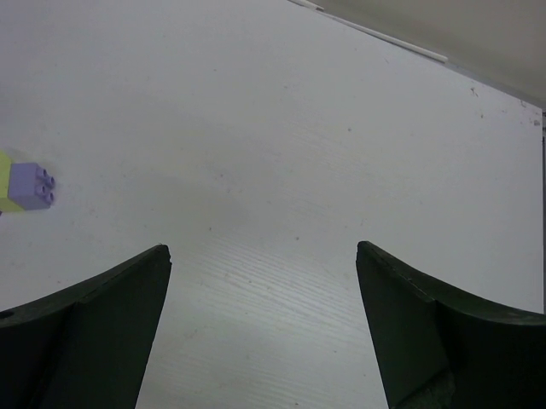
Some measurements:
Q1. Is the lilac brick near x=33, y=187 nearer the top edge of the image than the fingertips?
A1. Yes.

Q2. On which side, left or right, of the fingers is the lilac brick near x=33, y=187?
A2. Left, no doubt.

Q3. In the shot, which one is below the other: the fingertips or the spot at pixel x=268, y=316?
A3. The spot at pixel x=268, y=316 appears below the fingertips in the shot.

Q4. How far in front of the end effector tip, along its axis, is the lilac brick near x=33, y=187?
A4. Estimated 11.3 centimeters.

